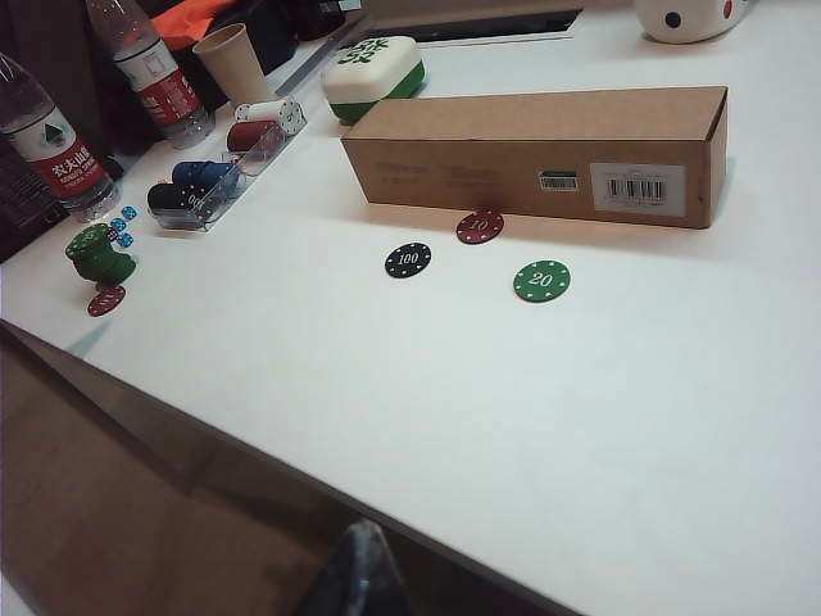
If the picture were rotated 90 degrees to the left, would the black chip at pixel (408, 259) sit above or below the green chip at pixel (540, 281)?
below
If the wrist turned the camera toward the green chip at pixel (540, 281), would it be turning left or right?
right
